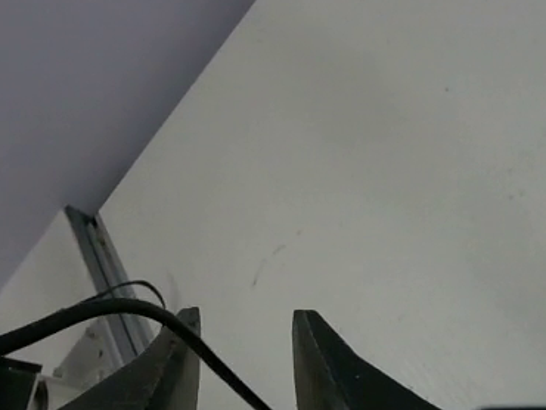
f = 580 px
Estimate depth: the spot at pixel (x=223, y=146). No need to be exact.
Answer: 22 in
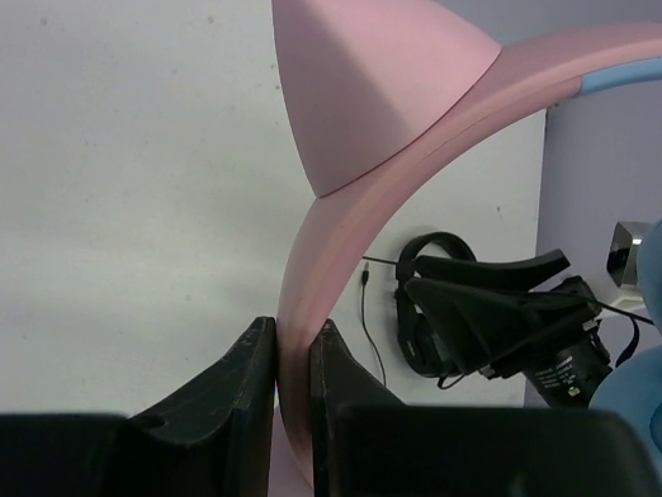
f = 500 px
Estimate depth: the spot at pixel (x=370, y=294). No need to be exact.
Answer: 27 in
